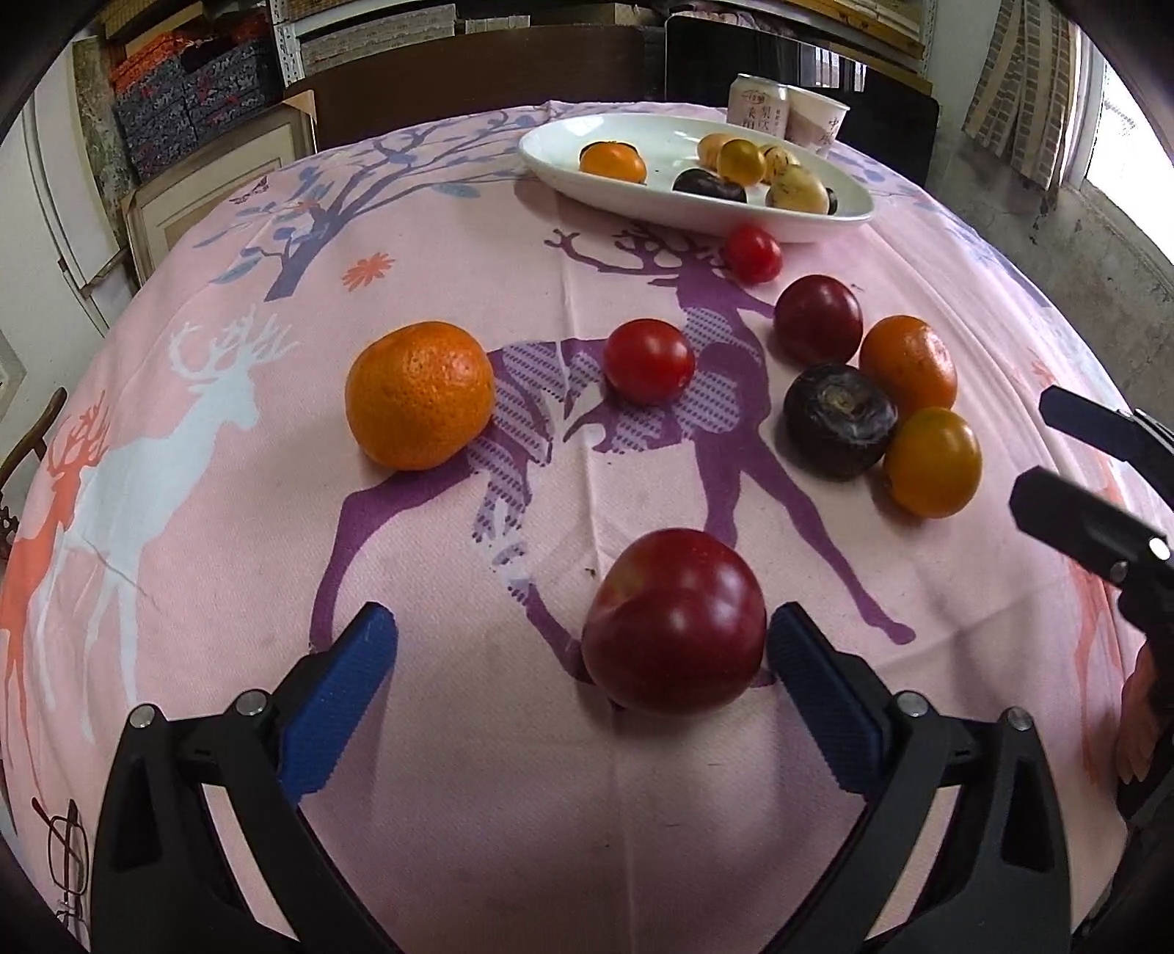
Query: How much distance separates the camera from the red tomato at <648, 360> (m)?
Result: roughly 0.138 m
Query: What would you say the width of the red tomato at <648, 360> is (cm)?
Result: roughly 3.1 cm
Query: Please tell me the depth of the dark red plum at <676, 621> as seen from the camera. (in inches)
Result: roughly 3.1 in
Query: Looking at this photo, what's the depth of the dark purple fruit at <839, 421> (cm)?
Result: roughly 12.5 cm
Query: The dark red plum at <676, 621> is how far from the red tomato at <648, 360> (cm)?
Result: roughly 8.8 cm
